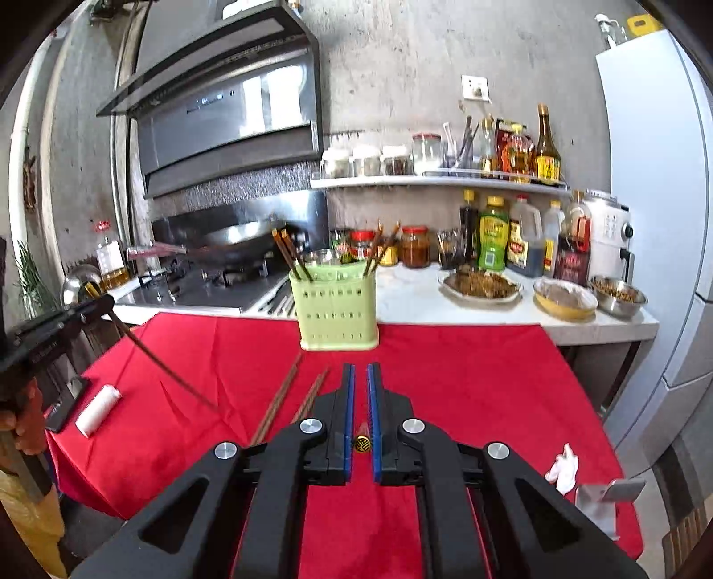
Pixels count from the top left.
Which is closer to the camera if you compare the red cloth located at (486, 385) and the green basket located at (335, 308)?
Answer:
The red cloth
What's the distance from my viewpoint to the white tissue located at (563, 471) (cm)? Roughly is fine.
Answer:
Approx. 19 centimeters
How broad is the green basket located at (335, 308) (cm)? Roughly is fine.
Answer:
Approx. 13 centimeters
